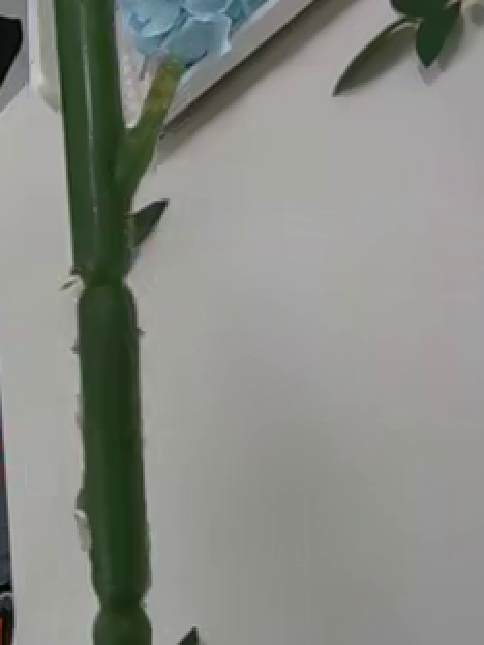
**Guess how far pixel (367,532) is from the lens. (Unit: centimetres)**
42.8 cm

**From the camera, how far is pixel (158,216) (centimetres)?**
69.6 cm

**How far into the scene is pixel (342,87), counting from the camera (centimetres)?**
62.5 cm

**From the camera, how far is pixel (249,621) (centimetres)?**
44.4 cm

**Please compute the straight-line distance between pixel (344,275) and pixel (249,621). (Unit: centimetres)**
21.9 cm

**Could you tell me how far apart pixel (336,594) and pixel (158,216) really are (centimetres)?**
37.9 cm

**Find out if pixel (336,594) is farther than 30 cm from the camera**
yes

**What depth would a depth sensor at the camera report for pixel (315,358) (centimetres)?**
50.8 cm

